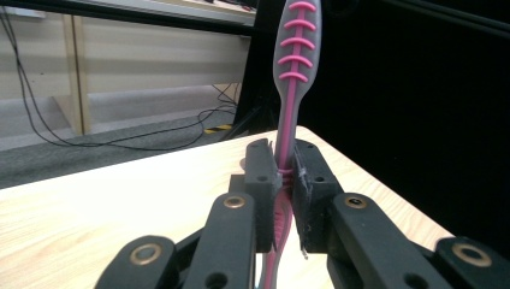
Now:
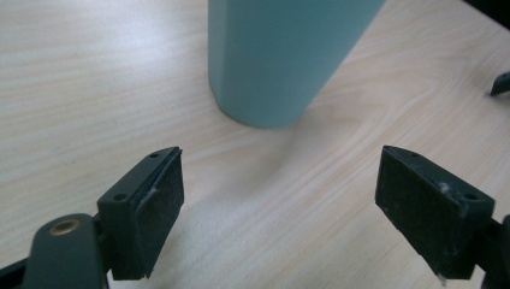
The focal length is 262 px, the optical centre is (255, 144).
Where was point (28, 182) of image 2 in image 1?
out of view
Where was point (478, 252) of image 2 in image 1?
on the gripper
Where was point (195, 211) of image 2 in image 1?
out of view
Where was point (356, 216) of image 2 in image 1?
out of view
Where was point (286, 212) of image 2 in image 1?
out of view
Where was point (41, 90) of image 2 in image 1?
out of view
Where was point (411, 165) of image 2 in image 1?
on the gripper
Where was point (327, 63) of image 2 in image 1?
out of view
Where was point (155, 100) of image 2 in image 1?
out of view
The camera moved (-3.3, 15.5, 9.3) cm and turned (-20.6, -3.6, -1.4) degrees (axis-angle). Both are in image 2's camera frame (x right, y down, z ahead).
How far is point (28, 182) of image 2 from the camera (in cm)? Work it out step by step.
In image 1: out of view, so can't triangulate
Depth ~ 11.7 cm
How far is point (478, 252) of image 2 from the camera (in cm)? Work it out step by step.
In image 1: it moves with the camera, so can't triangulate
Depth ~ 6.2 cm
